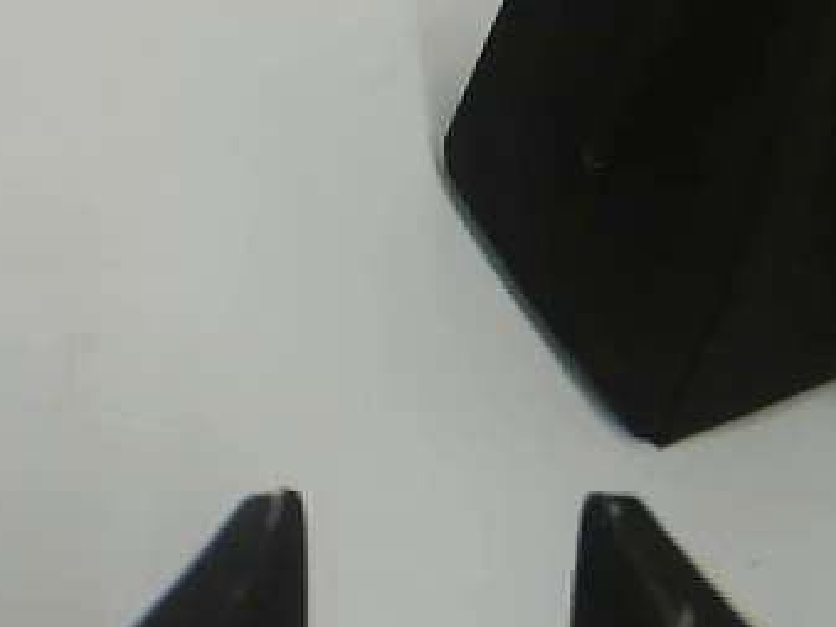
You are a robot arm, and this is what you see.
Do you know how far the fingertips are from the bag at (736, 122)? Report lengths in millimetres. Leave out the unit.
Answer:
234
